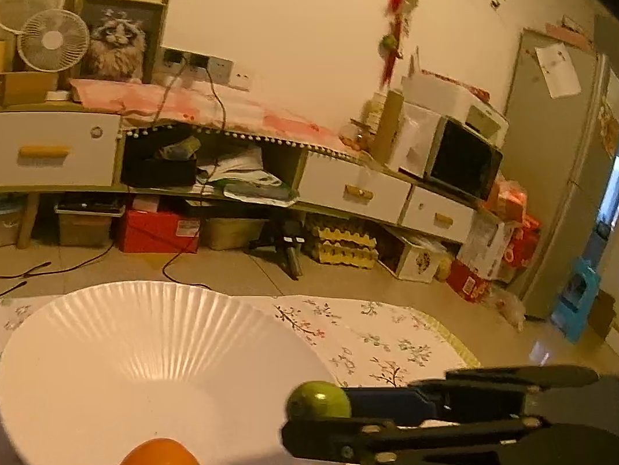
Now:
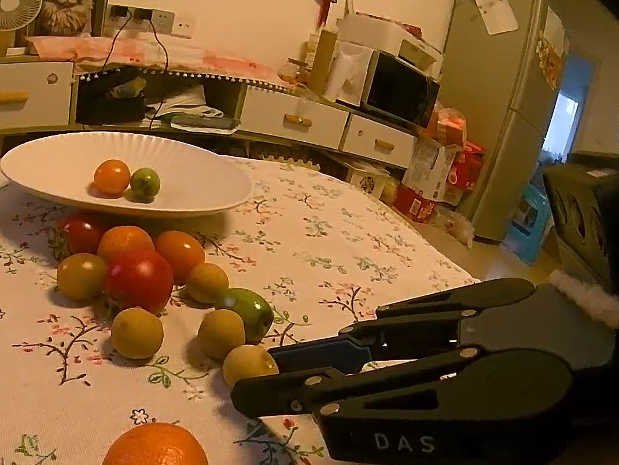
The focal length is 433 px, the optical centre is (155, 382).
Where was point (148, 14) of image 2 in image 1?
[205, 61]
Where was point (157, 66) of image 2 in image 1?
[213, 125]
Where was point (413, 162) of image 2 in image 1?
[471, 237]
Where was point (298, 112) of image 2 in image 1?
[360, 182]
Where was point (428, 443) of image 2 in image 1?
on the gripper
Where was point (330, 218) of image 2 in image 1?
hidden
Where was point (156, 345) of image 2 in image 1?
out of view
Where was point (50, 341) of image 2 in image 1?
out of view
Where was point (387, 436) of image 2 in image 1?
on the gripper
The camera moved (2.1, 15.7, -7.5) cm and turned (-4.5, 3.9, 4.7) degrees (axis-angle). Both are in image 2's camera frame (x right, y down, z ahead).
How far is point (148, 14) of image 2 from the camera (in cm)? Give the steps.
In image 1: (205, 61)
Lens distortion: too large to triangulate
Depth ≈ 103.9 cm
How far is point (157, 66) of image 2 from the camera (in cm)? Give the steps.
In image 1: (213, 125)
Lens distortion: too large to triangulate
Depth ≈ 99.2 cm
